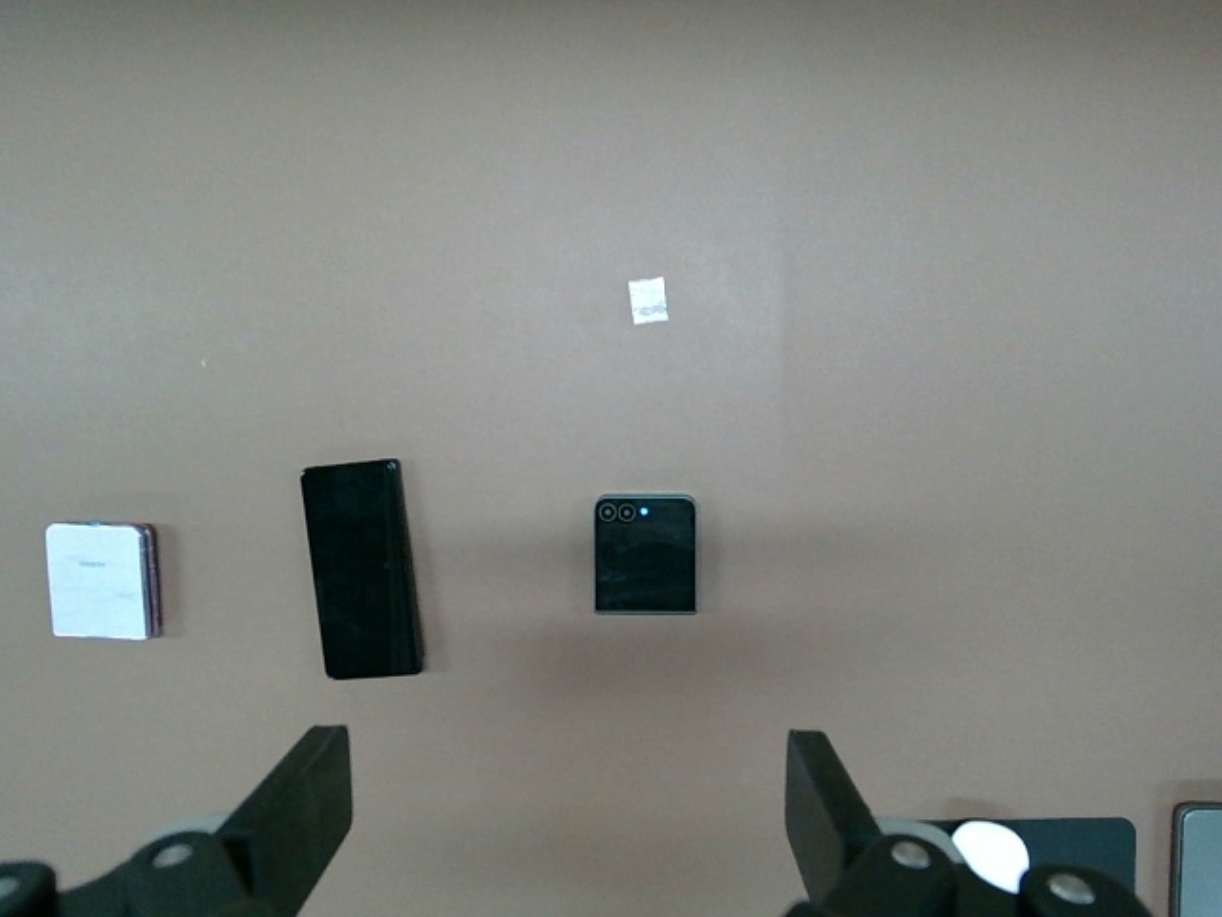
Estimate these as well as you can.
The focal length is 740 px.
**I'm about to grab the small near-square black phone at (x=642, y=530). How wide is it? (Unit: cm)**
about 7 cm

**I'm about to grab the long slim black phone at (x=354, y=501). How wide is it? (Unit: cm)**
about 7 cm

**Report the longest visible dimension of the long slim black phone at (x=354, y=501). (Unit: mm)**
about 156 mm

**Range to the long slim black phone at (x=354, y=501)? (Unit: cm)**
about 53 cm

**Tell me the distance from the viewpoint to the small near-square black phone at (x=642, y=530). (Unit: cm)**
about 52 cm

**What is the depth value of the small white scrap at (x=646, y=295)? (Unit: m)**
about 0.51 m

